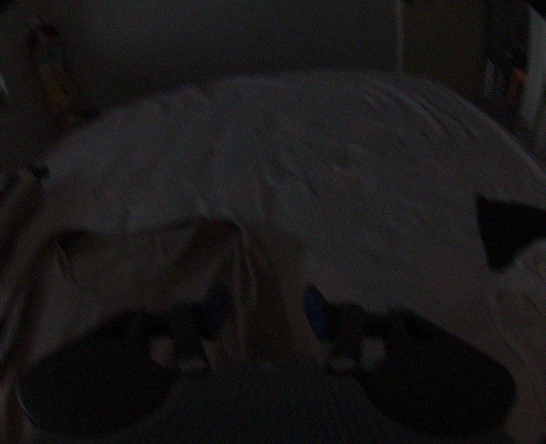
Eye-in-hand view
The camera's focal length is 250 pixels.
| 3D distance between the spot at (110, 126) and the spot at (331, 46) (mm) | 1341 |
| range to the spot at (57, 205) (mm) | 429 |
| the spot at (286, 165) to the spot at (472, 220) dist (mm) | 280 |
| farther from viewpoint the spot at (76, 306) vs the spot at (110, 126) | spot at (110, 126) |
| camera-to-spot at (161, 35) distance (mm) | 1229 |
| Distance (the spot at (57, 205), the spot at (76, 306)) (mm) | 328 |
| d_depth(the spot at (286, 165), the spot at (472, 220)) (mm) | 124 |
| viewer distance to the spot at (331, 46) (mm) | 1264 |
